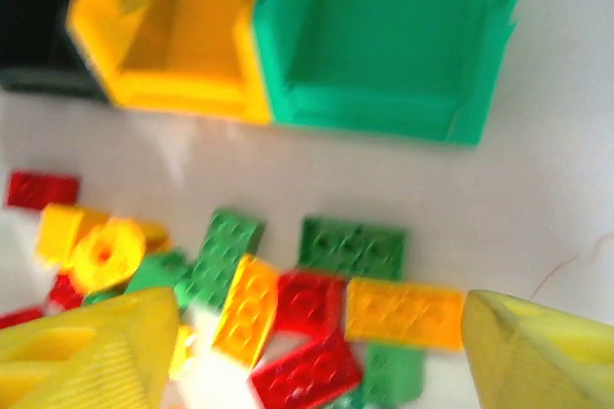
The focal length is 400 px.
### Must the orange plate @ column 405, row 312 go left or right to be in the horizontal centre of the picture? Answer in JSON.
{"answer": "left"}

### Could you work out how the orange plate @ column 405, row 312 must move to reach the green plate @ column 354, row 247, in terms of the camera's left/right, up/down and forward/back? [centimetres] Round it. Count right and down and forward as positive. Answer in JSON.
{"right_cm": -3, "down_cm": -3, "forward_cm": 1}

